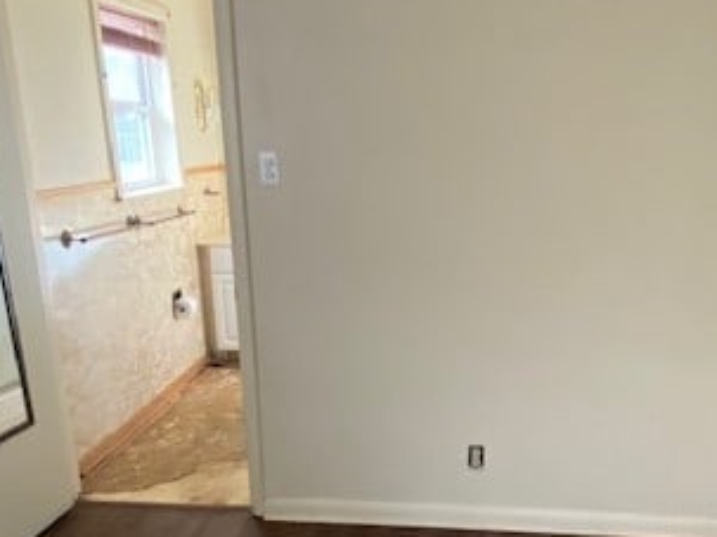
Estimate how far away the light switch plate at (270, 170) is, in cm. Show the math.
Opposite edges: (266, 150), (270, 186)
Real size ≈ 12.3 cm
Size in pixels = sqrt((270 - 266)^2 + (186 - 150)^2) = 36 px
Focal length ≈ 680 px
Depth = focal length * real size / size in pixels = 680 * 12.3 / 36 = 232.3 cm
